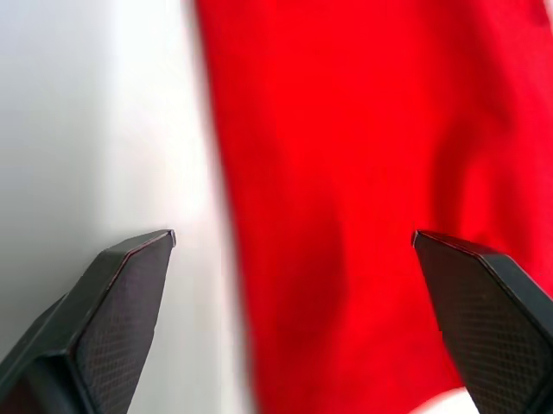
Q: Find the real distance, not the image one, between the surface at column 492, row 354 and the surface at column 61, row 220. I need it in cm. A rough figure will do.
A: 10
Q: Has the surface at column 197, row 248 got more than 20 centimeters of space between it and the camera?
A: No.
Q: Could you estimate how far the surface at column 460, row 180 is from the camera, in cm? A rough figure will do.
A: 15
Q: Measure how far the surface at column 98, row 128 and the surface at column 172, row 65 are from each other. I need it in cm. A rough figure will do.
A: 3
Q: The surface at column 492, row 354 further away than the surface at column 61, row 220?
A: No.
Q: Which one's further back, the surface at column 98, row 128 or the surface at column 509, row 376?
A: surface at column 98, row 128
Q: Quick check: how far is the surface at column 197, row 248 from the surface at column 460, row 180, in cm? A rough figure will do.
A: 12
